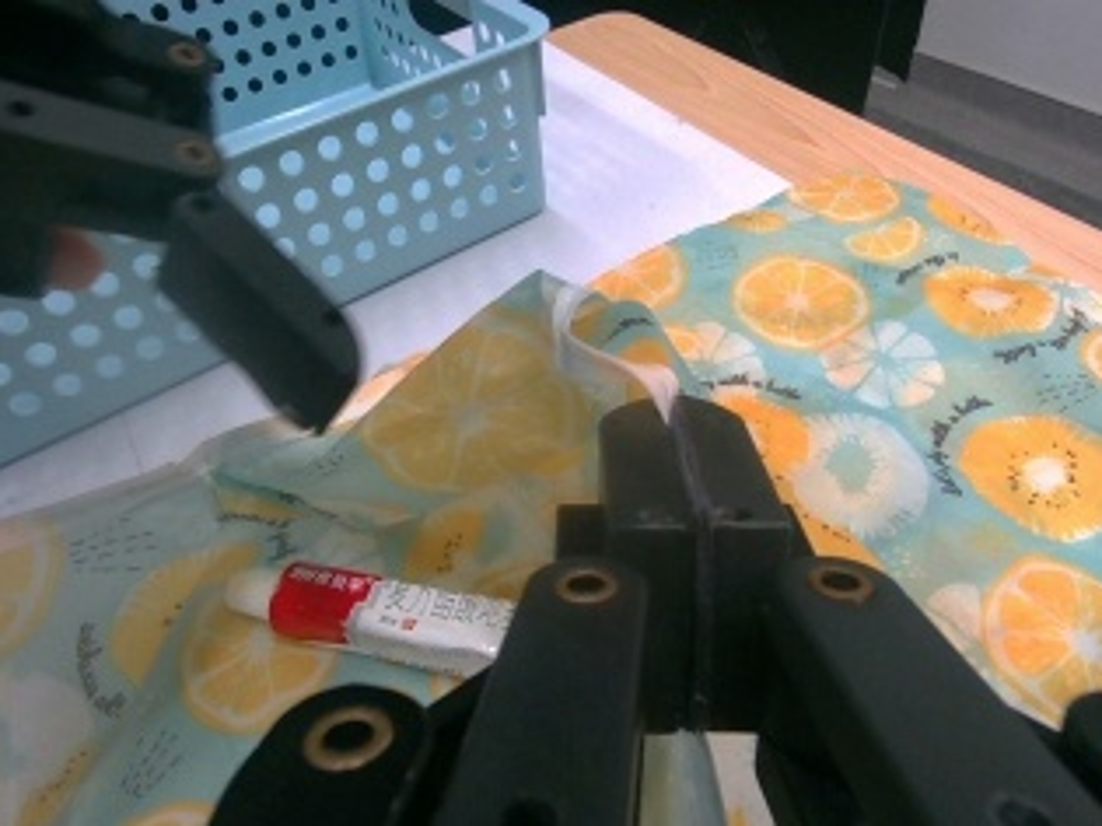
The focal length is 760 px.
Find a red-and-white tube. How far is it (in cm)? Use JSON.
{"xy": [414, 624], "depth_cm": 20.2}
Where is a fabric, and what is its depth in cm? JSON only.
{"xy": [1016, 453], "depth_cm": 24.0}
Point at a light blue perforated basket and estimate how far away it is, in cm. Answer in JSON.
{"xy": [379, 138], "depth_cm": 28.3}
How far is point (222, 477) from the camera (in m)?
0.242
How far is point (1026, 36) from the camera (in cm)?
144.4
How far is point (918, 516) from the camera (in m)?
0.229
